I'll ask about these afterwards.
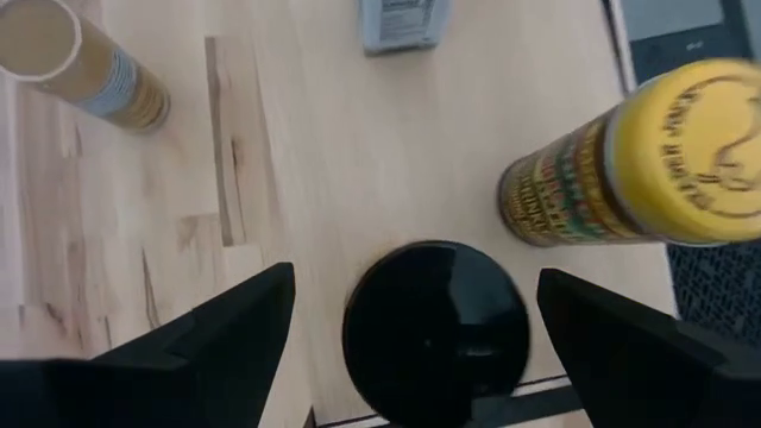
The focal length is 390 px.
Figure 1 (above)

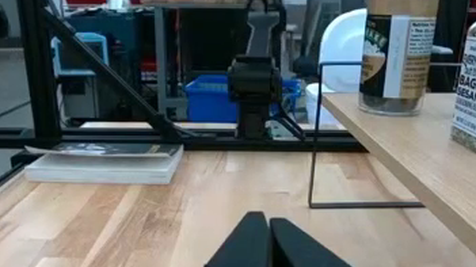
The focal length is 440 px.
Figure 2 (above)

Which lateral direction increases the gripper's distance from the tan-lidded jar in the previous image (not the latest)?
Right.
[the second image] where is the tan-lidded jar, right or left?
Right.
